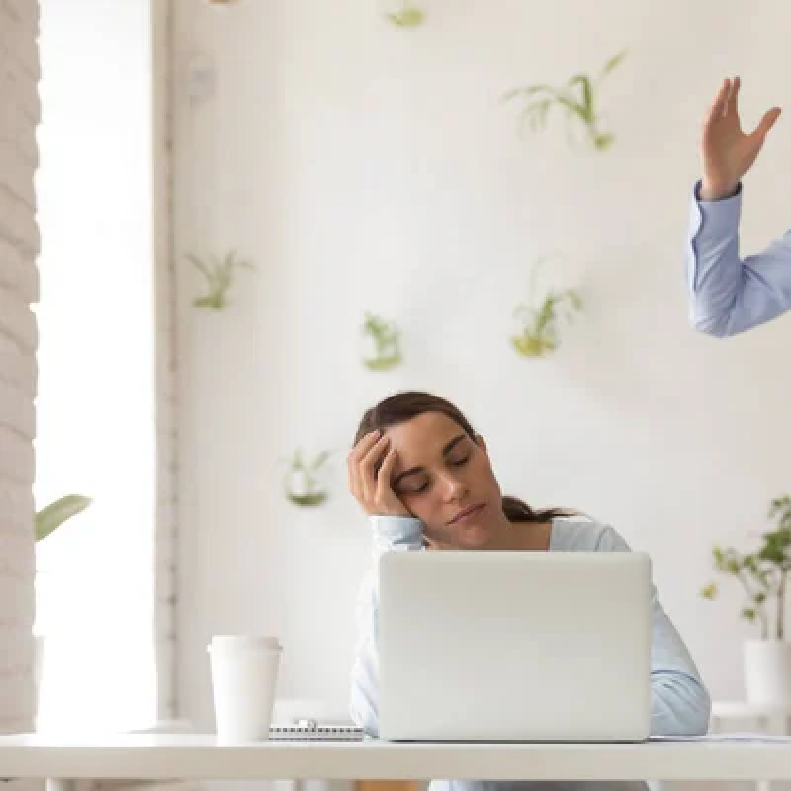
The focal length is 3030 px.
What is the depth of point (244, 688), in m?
2.618
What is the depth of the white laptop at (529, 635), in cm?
246.6
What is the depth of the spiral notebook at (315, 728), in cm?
265.9
